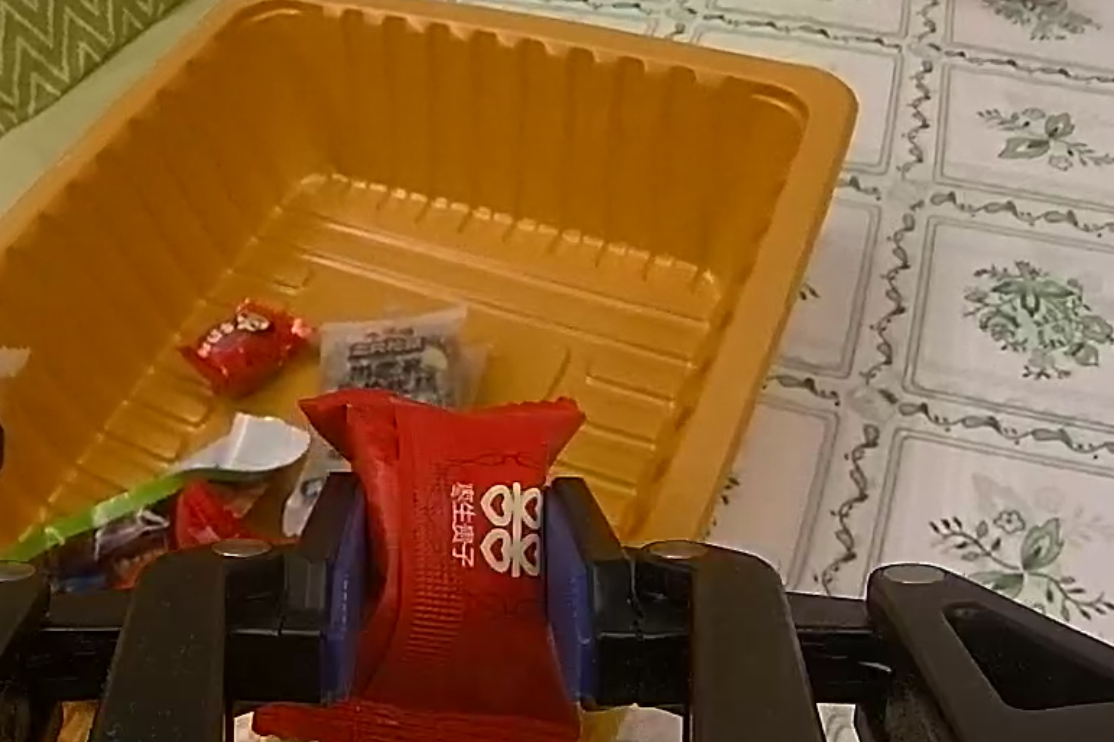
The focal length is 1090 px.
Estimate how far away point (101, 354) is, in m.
0.323
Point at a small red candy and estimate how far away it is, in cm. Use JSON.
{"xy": [249, 344], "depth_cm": 31.9}
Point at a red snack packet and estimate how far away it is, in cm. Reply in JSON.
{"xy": [458, 546], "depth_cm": 13.3}
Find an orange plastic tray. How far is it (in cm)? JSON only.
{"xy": [603, 171], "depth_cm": 33.9}
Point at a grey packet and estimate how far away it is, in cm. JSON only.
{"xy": [396, 358], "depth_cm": 29.6}
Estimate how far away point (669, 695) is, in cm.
9.6
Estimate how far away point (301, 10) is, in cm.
36.5
